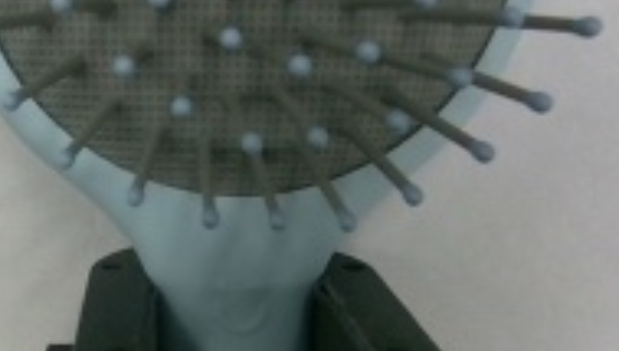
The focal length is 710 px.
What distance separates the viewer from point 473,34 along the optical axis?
0.273ft

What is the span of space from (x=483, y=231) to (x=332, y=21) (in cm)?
5.3

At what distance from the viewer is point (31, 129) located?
7.7 cm

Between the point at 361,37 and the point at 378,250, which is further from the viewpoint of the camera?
the point at 378,250

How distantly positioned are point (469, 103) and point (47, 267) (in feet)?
0.221

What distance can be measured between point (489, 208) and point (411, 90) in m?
0.042

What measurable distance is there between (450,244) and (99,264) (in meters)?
0.055

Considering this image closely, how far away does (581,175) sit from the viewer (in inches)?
4.71

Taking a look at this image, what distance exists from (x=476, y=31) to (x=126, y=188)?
4.2cm

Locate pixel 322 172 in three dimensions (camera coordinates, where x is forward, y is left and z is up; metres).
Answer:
(0.080, -0.001, 0.000)

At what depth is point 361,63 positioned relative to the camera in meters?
0.080

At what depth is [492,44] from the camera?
0.275 ft

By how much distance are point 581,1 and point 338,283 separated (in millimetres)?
58

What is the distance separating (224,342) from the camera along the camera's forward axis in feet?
0.278

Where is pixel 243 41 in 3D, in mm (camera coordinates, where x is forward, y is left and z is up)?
(77, 7, 14)

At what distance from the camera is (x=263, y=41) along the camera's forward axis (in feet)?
0.255

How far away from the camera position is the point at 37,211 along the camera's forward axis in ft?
0.352

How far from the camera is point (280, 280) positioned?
8.5 cm

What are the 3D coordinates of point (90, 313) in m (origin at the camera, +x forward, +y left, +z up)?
(0.078, 0.025, -0.016)

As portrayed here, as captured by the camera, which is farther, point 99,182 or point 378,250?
point 378,250

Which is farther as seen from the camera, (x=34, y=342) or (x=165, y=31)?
(x=34, y=342)
